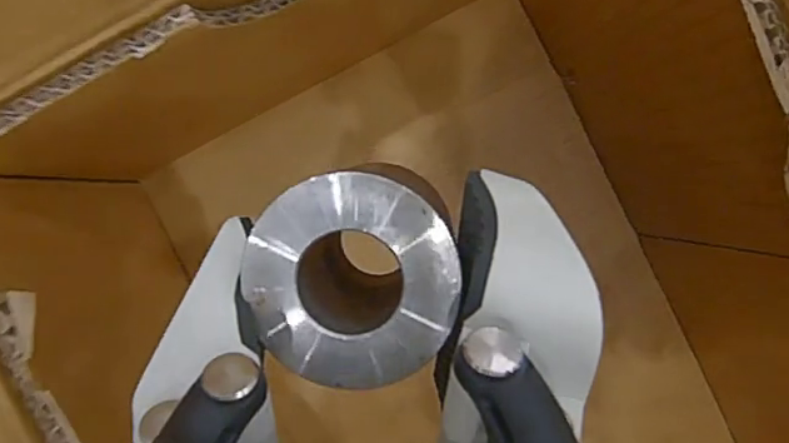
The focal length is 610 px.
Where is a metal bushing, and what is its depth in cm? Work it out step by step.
Location: (288, 323)
Edges: (310, 178), (395, 382)
Size in the image = sqrt((395 - 310)^2 + (382 - 178)^2) = 221 px
Physical size ≈ 3.7 cm
Depth = focal length * physical size / size in the image = 610 * 3.7 / 221 = 10.2 cm
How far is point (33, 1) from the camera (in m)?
0.141
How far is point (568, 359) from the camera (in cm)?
9.0
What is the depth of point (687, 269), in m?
0.273
